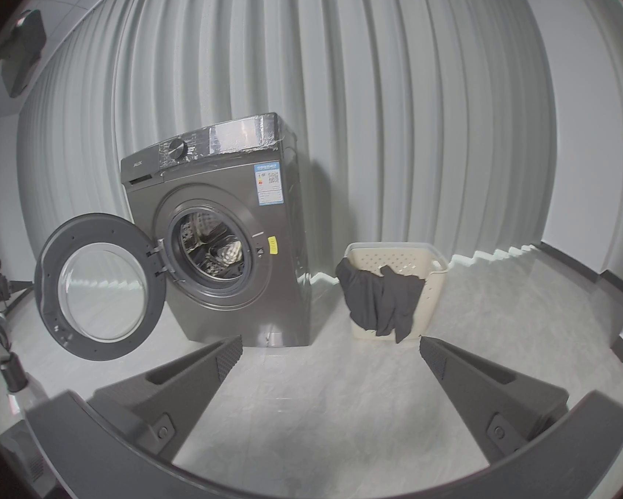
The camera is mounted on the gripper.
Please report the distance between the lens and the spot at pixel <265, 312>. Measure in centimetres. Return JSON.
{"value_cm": 68.2}

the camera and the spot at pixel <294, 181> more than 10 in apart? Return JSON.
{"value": true}

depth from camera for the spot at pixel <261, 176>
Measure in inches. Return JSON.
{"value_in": 19.0}

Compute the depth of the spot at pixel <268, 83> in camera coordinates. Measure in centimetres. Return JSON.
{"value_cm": 79.3}

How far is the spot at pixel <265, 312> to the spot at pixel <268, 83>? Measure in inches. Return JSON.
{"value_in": 43.7}

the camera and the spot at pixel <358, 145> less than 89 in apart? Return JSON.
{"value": true}

